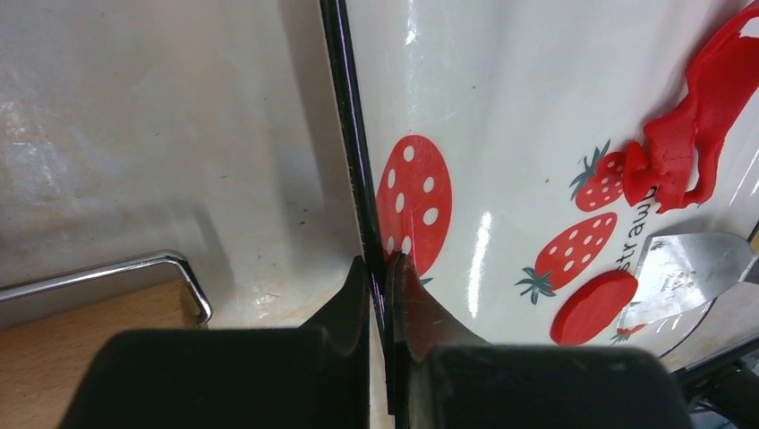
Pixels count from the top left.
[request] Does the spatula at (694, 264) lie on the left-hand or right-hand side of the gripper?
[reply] Right
